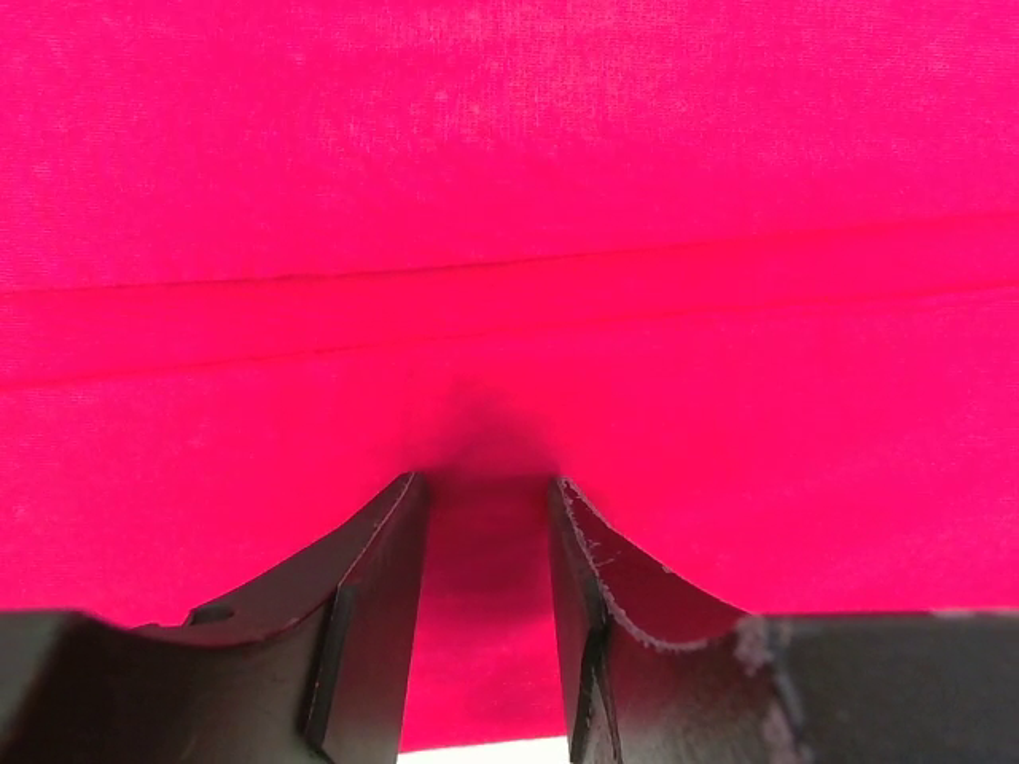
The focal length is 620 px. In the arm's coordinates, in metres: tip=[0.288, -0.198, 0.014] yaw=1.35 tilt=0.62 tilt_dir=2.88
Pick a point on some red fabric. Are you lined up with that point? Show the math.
Red fabric: pixel (677, 255)
Going straight down, the gripper lands at: (485, 487)
Gap right in the image ≈ 0.043 m
Gap up in the image ≈ 0.055 m
Image right, in the arm's axes = (cos(yaw), sin(yaw)) = (cos(1.35), sin(1.35)) = (0.219, 0.976)
Image up, in the arm's axes = (-sin(yaw), cos(yaw)) = (-0.976, 0.219)
Move = gap right · image right + gap up · image up = 0.043 · (0.219, 0.976) + 0.055 · (-0.976, 0.219) = (-0.044, 0.054) m
New position = tip + move = (0.288, -0.198) + (-0.044, 0.054) = (0.244, -0.144) m
Distance to move = √((-0.044)² + 0.054²) = 0.070 m
Lined up (within 0.02 m)? 0.070 ≥ 0.02, so no
